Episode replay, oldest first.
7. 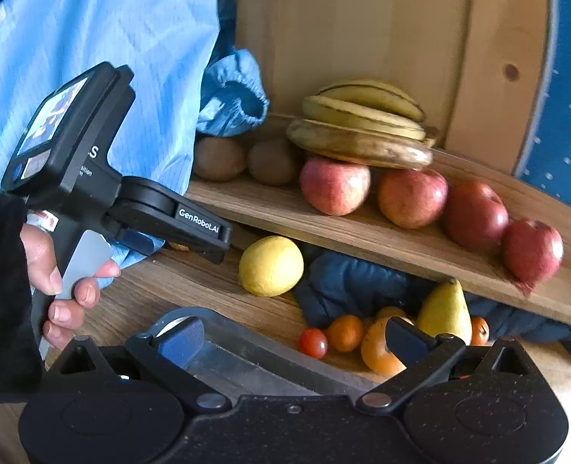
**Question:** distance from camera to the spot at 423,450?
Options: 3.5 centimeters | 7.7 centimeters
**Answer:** 3.5 centimeters

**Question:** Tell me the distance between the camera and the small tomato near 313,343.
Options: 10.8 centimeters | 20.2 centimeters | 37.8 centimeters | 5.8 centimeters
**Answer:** 20.2 centimeters

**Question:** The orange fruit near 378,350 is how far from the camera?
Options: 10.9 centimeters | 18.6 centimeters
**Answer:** 18.6 centimeters

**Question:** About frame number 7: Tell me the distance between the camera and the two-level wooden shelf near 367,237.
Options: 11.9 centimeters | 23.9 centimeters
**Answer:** 23.9 centimeters

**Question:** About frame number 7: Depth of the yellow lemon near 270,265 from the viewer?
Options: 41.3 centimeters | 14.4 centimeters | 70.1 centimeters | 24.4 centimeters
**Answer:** 24.4 centimeters

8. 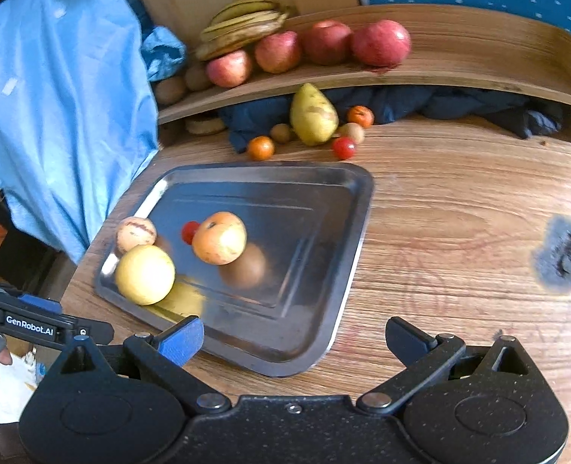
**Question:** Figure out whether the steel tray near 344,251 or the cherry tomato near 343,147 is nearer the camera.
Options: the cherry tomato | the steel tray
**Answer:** the steel tray

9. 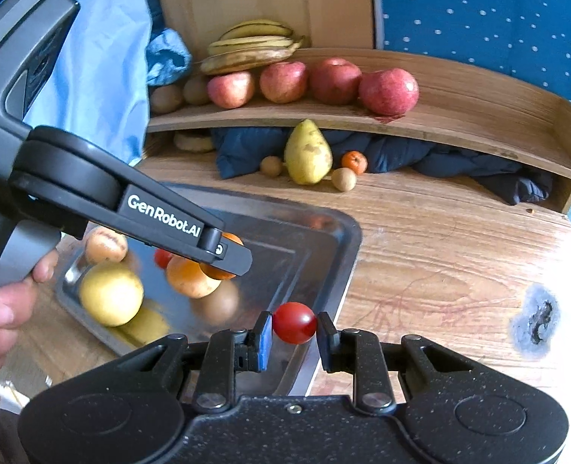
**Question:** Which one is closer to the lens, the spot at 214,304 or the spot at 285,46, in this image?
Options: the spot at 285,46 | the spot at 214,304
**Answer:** the spot at 214,304

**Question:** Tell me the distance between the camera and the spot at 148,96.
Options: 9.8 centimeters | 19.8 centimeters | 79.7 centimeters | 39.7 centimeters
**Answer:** 39.7 centimeters

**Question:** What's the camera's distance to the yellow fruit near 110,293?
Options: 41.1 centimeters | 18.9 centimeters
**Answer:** 18.9 centimeters

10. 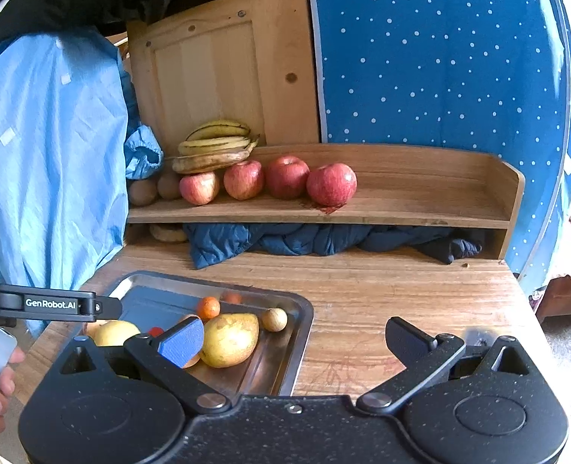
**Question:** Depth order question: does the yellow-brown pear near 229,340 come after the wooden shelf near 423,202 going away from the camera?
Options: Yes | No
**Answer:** No

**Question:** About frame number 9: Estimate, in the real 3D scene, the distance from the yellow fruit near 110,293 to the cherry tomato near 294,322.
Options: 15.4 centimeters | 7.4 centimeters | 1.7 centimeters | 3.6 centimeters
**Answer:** 15.4 centimeters

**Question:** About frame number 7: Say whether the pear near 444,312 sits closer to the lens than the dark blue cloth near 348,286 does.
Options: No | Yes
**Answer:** Yes

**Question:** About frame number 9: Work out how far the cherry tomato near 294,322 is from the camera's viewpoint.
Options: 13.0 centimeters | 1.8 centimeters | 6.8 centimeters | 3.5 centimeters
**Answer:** 13.0 centimeters

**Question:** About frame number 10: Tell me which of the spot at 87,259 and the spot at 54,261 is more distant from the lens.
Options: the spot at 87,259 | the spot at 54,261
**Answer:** the spot at 87,259

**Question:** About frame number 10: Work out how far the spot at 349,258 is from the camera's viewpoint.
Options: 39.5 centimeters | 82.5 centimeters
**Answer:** 39.5 centimeters

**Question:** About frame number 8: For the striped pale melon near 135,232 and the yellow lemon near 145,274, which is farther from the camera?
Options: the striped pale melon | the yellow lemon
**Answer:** the striped pale melon

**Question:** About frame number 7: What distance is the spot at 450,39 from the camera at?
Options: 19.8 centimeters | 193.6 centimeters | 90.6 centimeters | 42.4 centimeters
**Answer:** 19.8 centimeters

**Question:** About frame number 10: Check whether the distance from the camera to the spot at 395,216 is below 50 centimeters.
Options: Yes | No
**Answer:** Yes

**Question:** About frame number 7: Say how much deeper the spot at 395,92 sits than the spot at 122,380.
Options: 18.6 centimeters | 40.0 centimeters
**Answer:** 18.6 centimeters

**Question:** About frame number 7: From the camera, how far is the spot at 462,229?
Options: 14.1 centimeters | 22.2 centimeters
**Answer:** 22.2 centimeters

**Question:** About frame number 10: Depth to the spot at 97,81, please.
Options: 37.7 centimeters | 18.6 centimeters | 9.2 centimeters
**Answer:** 37.7 centimeters

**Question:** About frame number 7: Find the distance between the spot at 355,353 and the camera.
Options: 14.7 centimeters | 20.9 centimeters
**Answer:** 20.9 centimeters

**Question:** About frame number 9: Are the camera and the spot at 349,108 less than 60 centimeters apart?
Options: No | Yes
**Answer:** Yes

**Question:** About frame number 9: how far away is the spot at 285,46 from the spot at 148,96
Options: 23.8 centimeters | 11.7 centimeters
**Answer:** 23.8 centimeters

